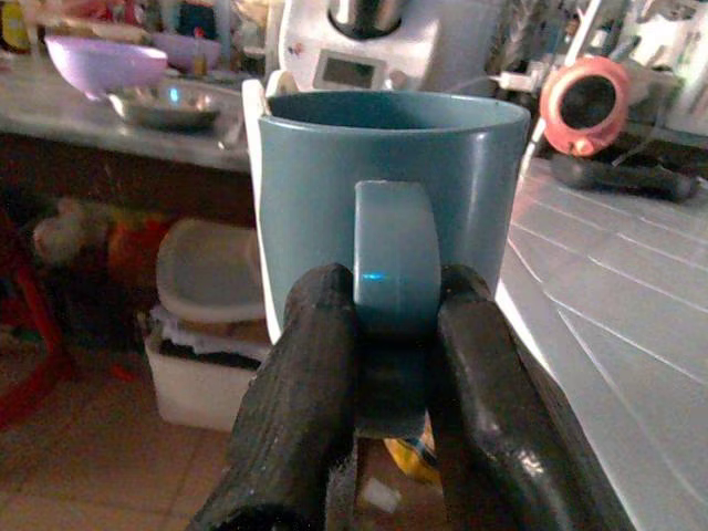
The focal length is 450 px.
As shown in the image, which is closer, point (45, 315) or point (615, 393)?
point (615, 393)

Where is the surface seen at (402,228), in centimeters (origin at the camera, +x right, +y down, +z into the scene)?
(0.9, -0.5, 8.3)

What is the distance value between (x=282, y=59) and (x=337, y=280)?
2.655 feet

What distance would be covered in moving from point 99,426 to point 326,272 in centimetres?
106.9

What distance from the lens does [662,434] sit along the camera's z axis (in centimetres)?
17.0

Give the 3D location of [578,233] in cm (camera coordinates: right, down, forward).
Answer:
(18.6, -2.0, 37.3)

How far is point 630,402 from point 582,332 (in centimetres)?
5.1

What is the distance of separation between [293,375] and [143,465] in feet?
3.317

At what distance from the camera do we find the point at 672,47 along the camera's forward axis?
72.9 centimetres

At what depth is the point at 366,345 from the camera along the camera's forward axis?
0.081 meters

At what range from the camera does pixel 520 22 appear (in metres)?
0.845

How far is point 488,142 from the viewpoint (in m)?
0.103

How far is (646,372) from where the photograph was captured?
20.8 cm

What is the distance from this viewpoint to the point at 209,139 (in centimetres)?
48.5

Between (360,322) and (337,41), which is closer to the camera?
(360,322)

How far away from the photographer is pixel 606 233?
38.6 cm

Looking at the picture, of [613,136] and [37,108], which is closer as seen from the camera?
[37,108]

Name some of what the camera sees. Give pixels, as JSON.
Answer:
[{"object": "blue mug", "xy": [388, 133]}]
